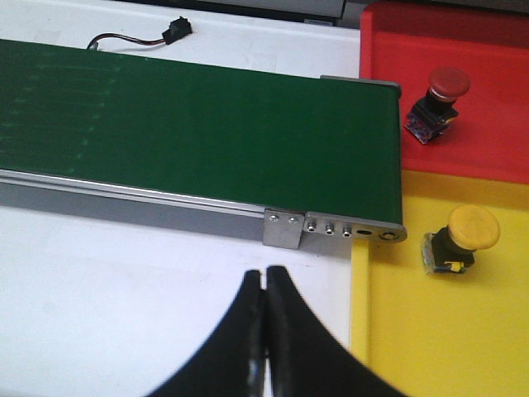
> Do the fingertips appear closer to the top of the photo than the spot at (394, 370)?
Yes
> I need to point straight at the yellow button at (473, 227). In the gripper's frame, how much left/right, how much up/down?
0.159 m right, then 0.065 m down
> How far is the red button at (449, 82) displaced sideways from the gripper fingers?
0.175 m right
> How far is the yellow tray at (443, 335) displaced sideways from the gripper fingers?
0.148 m right
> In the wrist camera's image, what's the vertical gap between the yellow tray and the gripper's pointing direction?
0.160 m down
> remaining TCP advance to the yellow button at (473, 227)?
0.181 m
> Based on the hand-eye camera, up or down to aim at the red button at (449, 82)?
Up
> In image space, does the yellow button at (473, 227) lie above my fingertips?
Yes
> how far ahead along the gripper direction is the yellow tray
0.174 m
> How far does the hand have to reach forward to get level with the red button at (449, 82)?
0.295 m
